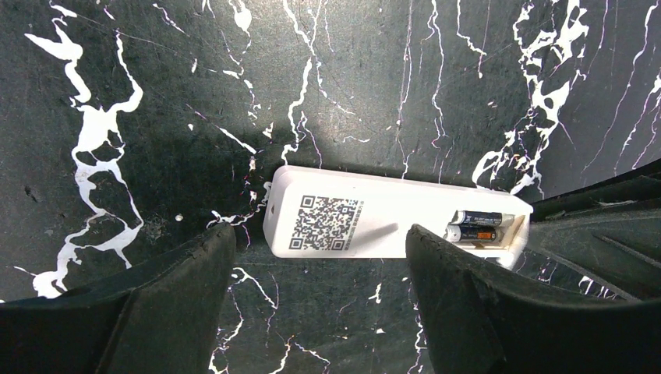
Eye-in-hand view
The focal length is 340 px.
* **point (x=235, y=121) observed depth:** 131 millimeters
* **point (x=522, y=253) z distance from camera:** 243 millimeters
* **point (x=489, y=92) distance from viewpoint:** 168 millimeters
* **point (x=648, y=195)/point (x=408, y=62) farther from lens:** point (x=648, y=195)
* **point (x=549, y=101) distance from lens:** 186 millimeters
* **camera range to point (x=433, y=160):** 174 millimeters
